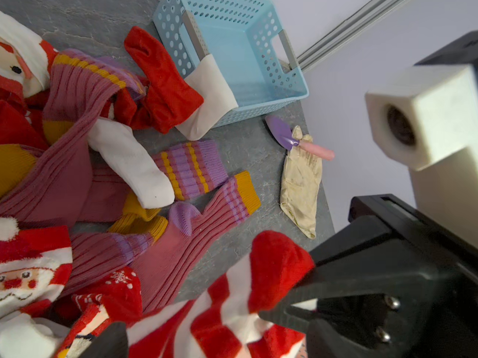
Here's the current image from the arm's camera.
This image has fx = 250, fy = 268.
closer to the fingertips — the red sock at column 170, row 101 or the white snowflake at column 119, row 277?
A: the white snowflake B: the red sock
A
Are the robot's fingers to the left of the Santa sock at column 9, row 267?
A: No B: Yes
A
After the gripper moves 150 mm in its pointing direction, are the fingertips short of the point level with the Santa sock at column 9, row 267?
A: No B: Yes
A
